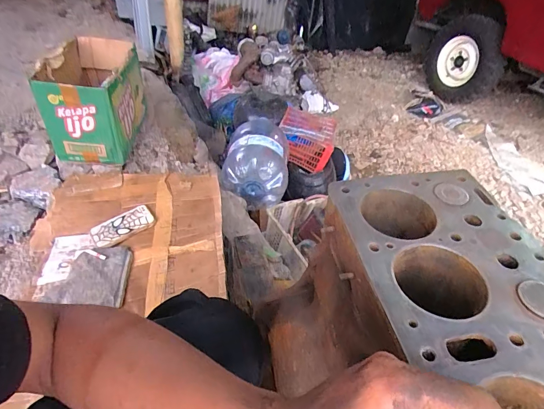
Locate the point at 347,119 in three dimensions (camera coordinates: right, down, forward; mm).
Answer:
(606, -680, 2767)

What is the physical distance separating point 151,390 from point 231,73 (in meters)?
1.746

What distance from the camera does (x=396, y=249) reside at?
1.098ft

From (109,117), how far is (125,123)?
69mm

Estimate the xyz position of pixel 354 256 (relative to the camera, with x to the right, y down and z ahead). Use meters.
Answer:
(0.079, 0.050, 0.332)

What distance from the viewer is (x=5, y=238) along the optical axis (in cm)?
85.2

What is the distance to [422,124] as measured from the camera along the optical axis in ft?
8.542

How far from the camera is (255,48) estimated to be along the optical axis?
1.665m

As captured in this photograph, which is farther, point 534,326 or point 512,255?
point 512,255

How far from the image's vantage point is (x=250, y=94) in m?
1.549

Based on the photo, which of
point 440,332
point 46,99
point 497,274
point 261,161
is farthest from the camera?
point 261,161

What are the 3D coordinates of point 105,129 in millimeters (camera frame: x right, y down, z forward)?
(-462, -209, 964)

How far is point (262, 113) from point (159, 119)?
465mm

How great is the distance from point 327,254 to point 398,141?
226.2cm

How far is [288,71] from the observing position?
1.733 meters

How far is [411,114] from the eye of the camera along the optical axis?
2688mm

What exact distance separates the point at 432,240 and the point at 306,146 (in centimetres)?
117.1

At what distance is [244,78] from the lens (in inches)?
70.56

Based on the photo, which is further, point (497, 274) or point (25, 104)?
point (25, 104)

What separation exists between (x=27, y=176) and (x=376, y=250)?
1.060 meters

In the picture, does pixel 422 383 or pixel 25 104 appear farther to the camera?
pixel 25 104

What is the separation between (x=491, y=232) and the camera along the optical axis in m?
0.351

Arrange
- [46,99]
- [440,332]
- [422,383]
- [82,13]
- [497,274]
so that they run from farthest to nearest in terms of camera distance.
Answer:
[82,13], [46,99], [497,274], [440,332], [422,383]
